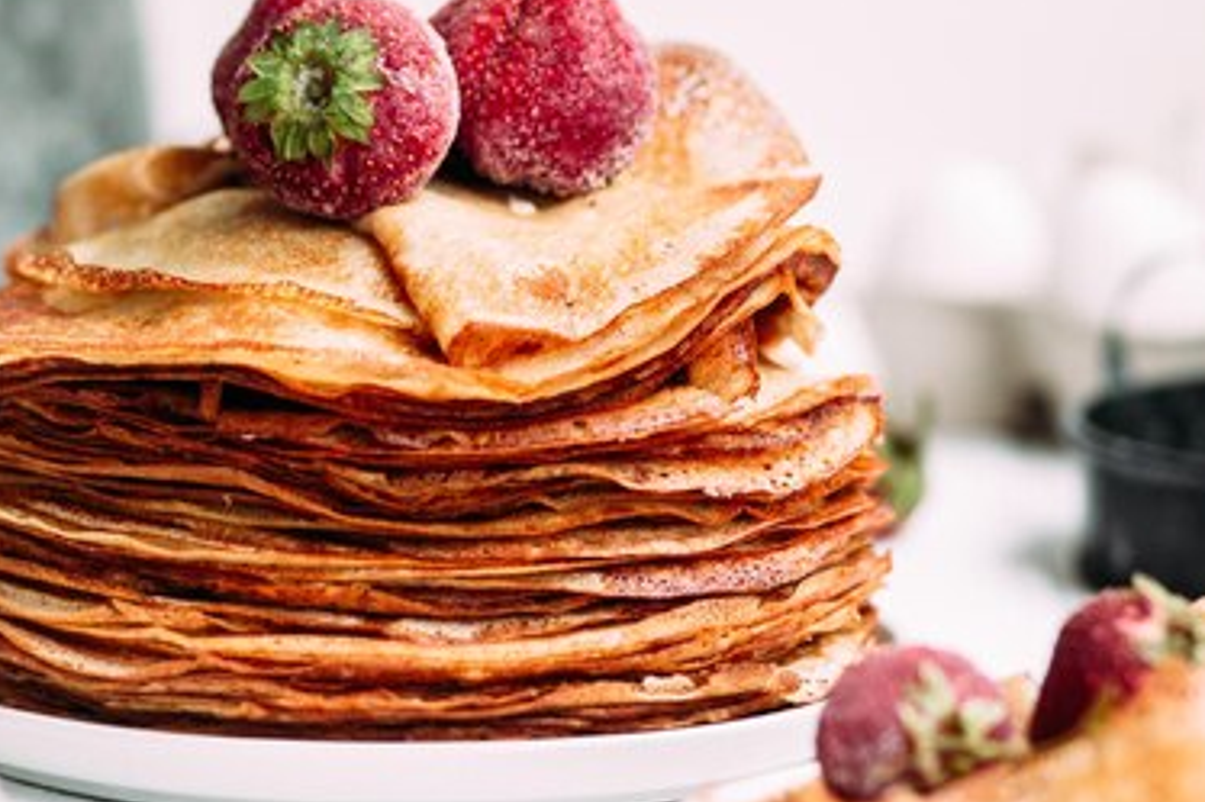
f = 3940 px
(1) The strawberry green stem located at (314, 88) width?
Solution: 27 millimetres.
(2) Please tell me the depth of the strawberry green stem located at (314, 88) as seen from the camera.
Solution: 723 millimetres.
